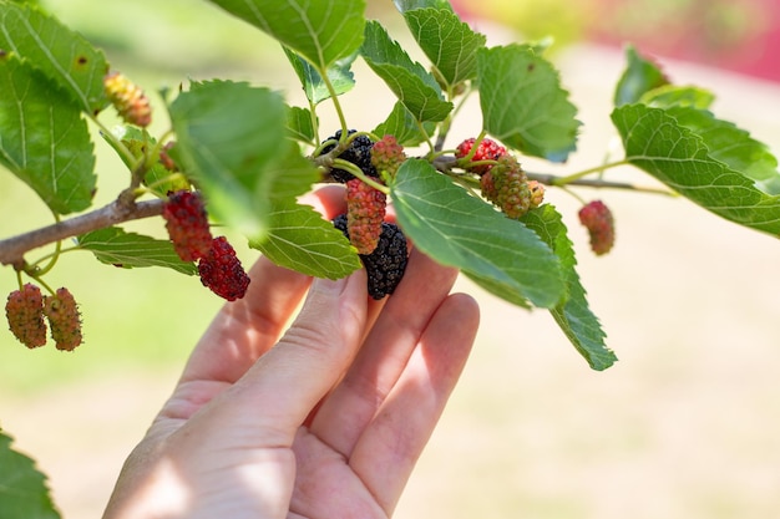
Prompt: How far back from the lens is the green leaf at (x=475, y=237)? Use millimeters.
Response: About 342 millimeters.

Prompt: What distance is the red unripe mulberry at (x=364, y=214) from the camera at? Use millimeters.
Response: About 378 millimeters.

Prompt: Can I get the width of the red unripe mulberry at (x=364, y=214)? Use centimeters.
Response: About 1.1 centimeters.

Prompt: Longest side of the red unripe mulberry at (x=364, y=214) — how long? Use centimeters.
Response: About 2.2 centimeters.

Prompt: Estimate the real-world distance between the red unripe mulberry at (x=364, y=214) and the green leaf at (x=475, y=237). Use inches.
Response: About 1.9 inches.

